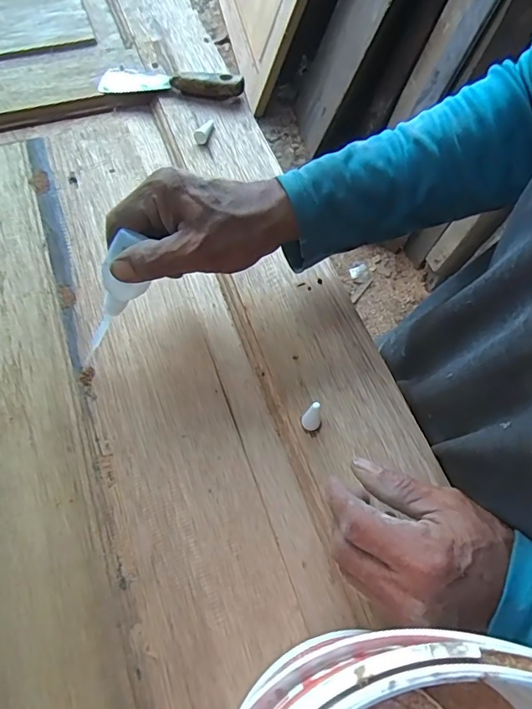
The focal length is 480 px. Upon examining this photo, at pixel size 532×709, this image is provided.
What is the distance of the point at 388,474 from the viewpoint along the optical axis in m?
0.312

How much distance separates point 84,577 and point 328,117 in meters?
1.724

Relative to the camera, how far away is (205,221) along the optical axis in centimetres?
31.9

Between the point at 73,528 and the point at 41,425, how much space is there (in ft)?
0.278

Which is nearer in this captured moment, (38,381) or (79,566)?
(79,566)

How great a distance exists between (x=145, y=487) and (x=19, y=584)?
0.100m

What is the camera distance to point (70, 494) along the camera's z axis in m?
0.347

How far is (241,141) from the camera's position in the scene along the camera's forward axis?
1.721ft

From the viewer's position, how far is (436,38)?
4.513 feet

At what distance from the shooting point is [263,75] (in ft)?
5.856

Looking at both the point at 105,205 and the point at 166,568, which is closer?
the point at 166,568

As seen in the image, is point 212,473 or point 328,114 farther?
point 328,114

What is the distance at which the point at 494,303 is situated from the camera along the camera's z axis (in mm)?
276

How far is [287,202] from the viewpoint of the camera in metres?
0.334

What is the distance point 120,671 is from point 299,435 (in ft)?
0.635

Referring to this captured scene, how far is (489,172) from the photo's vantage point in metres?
0.356

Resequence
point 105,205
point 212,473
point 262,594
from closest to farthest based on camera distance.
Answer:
1. point 262,594
2. point 212,473
3. point 105,205

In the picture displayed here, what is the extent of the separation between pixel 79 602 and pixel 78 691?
0.050 m

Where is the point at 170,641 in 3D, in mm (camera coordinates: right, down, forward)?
(-61, 184, 308)

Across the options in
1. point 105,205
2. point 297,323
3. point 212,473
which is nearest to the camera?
point 212,473

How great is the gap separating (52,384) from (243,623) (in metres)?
0.231

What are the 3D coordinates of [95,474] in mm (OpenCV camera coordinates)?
(-126, 89, 355)

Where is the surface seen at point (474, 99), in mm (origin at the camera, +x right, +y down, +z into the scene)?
(149, -183, 343)
